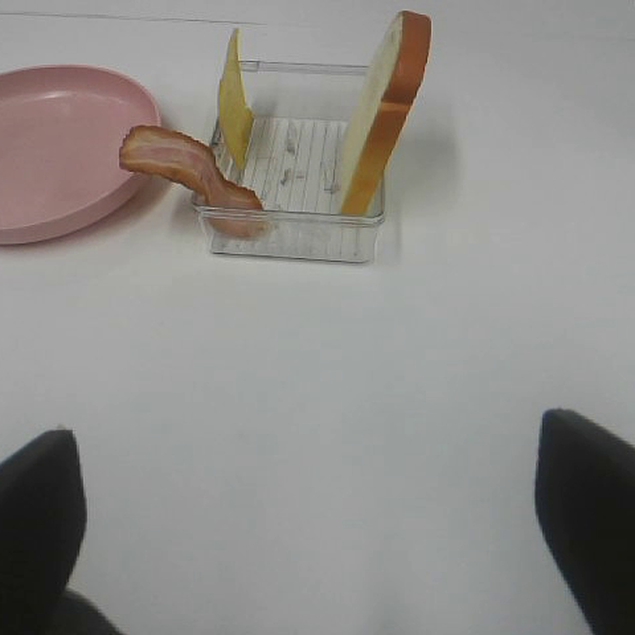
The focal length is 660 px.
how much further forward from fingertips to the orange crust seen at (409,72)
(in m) Roughly 0.32 m.
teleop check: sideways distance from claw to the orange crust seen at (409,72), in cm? From here, 7 cm right.
